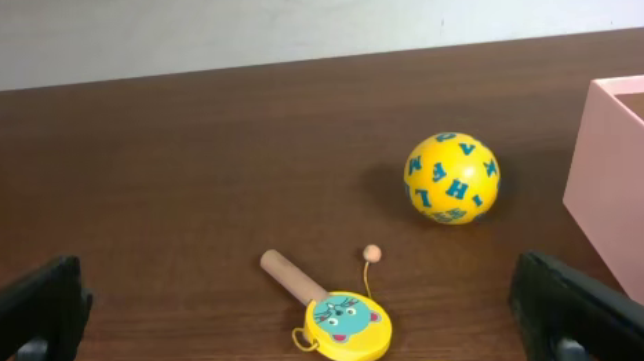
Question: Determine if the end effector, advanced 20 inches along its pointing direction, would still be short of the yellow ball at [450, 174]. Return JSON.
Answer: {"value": false}

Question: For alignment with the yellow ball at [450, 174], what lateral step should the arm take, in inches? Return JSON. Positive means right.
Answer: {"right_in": 4.0}

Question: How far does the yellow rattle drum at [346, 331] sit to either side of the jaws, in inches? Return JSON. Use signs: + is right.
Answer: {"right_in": 1.0}

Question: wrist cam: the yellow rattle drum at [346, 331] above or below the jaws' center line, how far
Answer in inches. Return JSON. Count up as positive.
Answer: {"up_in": -5.8}

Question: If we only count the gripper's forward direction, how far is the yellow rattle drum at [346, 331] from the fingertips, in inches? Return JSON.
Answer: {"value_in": 4.0}

